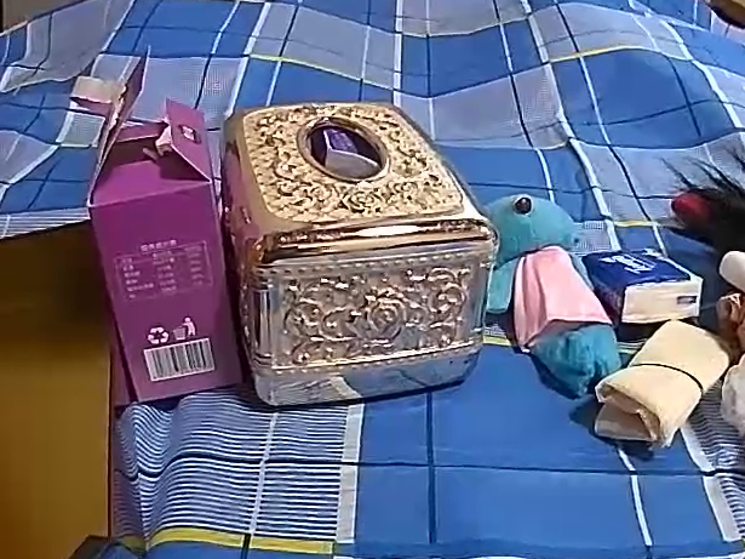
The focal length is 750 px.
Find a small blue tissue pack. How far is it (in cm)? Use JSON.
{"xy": [645, 285], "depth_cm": 42.8}
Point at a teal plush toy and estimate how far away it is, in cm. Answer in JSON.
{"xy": [557, 289], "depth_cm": 42.6}
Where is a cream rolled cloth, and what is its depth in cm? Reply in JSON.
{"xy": [660, 382], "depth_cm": 36.6}
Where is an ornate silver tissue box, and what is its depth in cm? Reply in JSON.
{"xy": [357, 252], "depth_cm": 33.1}
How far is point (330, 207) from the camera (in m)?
0.338
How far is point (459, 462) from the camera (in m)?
0.352
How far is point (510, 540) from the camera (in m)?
0.314
